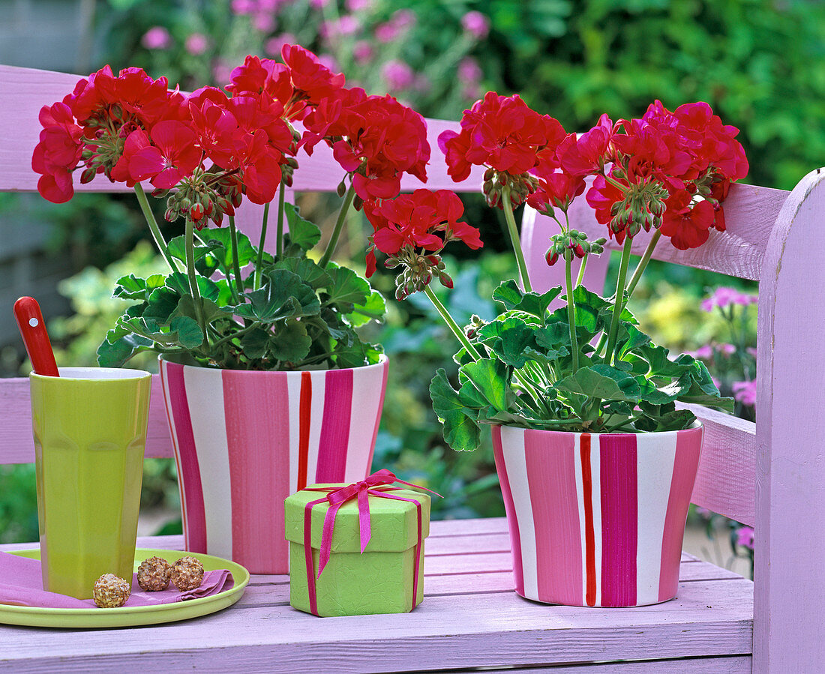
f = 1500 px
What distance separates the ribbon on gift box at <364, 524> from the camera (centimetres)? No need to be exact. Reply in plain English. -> In this image, the depth of the ribbon on gift box at <364, 524> is roughly 81 centimetres.
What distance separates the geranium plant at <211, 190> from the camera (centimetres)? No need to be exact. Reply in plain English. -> In this image, the depth of the geranium plant at <211, 190> is roughly 83 centimetres.
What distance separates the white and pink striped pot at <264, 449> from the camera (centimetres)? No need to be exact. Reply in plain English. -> In this image, the depth of the white and pink striped pot at <264, 449> is roughly 89 centimetres.
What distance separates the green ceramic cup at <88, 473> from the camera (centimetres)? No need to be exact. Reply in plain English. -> In this image, the depth of the green ceramic cup at <88, 473> is roughly 82 centimetres.
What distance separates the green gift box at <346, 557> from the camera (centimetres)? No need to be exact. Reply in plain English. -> In this image, the depth of the green gift box at <346, 557> is roughly 82 centimetres.
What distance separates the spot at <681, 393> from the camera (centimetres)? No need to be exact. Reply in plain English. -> In this image, the depth of the spot at <681, 393> is roughly 85 centimetres.
